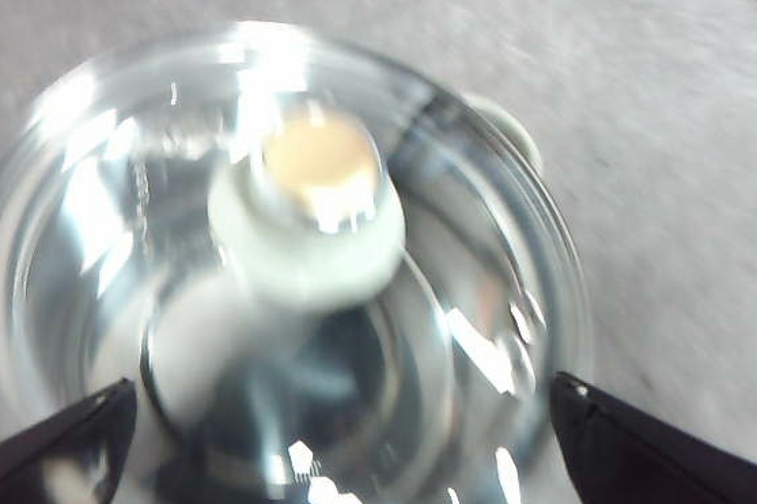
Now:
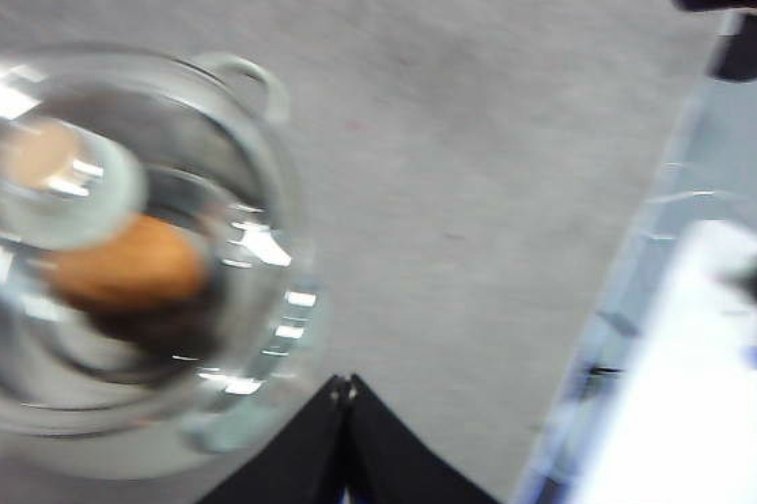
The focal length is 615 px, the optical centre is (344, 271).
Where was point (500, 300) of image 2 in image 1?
hidden
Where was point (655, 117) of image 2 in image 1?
out of view
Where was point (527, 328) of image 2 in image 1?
out of view
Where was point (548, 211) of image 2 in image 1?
[745, 374]
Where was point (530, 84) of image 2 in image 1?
[727, 220]
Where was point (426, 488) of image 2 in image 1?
on the gripper
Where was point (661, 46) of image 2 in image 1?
out of view
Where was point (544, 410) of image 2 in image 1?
out of view
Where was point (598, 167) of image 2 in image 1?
out of view
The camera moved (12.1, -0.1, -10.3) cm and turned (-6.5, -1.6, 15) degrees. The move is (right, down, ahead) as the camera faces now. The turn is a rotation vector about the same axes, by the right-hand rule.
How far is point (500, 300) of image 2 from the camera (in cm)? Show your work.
Same point in image 1: hidden, so can't triangulate
Estimated depth ≈ 49.5 cm
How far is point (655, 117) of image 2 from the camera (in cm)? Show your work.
Same point in image 1: out of view, so can't triangulate
Estimated depth ≈ 57.8 cm
